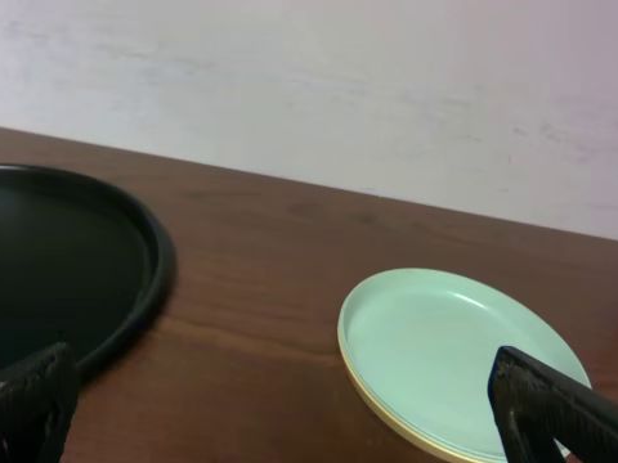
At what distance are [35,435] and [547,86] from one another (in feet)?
2.116

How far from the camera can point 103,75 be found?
559mm

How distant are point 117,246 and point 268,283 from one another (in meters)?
0.153

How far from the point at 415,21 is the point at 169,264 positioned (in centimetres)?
41.7

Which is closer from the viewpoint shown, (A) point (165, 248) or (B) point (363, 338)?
(B) point (363, 338)

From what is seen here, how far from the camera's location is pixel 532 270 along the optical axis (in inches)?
20.89

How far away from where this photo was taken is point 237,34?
1.745 feet

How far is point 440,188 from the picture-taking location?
2.077 ft

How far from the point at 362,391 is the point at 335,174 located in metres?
0.380

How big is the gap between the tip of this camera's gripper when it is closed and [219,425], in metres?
0.199

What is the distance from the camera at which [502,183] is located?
0.626m

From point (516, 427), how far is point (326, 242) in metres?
0.404

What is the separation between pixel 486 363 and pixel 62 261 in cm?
37.9

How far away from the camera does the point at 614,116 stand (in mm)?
578

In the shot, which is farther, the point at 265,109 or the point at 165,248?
the point at 265,109

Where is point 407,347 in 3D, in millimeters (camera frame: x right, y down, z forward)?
(81, 97, 354)

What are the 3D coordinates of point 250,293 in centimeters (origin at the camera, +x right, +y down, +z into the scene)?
(-5.5, 5.8, 38.4)

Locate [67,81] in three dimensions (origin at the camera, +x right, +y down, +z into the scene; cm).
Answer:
(-34.3, -21.3, 56.5)

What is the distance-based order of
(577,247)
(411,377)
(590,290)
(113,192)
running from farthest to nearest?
1. (577,247)
2. (590,290)
3. (113,192)
4. (411,377)

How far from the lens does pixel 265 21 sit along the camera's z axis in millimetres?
524

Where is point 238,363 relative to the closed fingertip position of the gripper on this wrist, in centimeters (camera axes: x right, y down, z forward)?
(-4.6, 6.5, 21.6)

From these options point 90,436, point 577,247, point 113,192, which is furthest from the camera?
point 577,247

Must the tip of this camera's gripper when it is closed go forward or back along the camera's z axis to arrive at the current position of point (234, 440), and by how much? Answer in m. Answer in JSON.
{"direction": "forward", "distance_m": 0.164}

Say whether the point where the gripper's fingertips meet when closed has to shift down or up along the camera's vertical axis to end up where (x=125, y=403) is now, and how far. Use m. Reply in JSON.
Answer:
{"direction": "down", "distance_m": 0.078}

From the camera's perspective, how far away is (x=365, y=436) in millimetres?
281

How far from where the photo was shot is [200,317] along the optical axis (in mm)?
344

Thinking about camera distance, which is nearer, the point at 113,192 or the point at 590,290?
the point at 113,192
